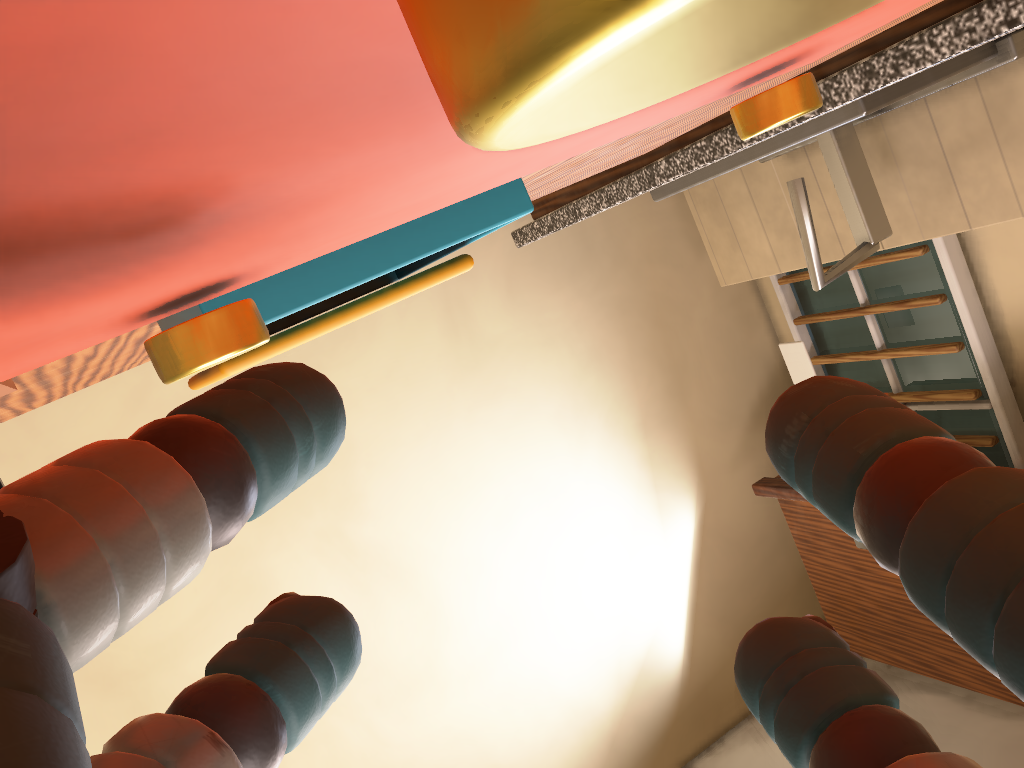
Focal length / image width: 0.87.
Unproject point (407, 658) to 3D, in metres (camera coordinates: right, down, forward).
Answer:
(-0.285, 0.748, 2.445)

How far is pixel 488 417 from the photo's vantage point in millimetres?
2570

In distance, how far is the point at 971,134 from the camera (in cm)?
182.0

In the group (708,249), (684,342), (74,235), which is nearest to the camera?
(74,235)

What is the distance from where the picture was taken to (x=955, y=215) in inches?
75.98

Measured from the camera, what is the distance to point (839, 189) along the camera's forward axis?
194.5 cm

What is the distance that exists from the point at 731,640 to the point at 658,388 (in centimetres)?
84.7

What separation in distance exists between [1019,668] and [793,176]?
2.36 m

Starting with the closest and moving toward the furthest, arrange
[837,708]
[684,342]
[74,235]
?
1. [74,235]
2. [837,708]
3. [684,342]

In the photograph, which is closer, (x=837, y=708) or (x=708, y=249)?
(x=837, y=708)

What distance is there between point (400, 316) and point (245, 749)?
7.857 feet

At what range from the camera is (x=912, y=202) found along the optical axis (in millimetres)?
2007

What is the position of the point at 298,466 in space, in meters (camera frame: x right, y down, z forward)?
(-0.026, 0.010, 0.109)

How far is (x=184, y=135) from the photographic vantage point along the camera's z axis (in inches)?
2.76

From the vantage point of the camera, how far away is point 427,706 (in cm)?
246.2

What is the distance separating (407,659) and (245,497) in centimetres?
247.2

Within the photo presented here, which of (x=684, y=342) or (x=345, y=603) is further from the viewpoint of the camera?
(x=684, y=342)

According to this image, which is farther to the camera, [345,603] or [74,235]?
[345,603]

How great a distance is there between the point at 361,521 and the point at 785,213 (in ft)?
4.55

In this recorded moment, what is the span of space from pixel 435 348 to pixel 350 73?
245.1cm

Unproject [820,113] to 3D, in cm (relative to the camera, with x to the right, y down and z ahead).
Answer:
(48.0, -42.1, 139.7)

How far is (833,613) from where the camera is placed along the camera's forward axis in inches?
108.80

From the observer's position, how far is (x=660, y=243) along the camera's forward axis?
9.286 feet
